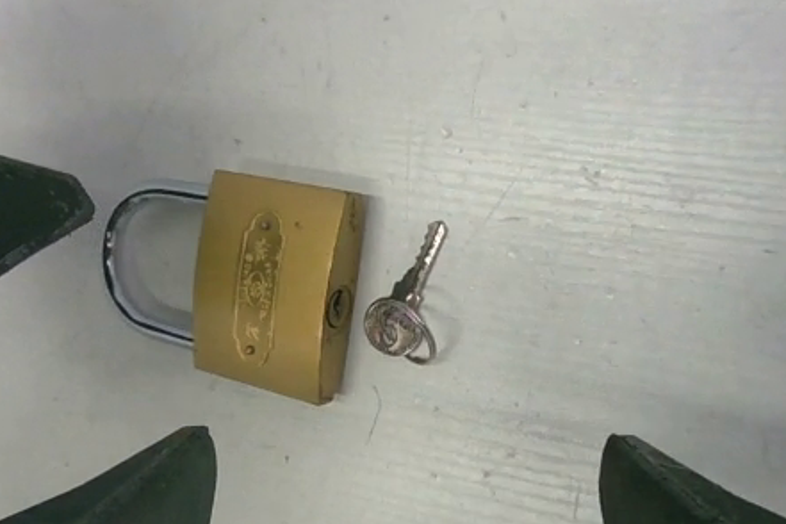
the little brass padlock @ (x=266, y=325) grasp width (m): 0.064
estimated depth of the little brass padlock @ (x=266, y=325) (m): 0.241
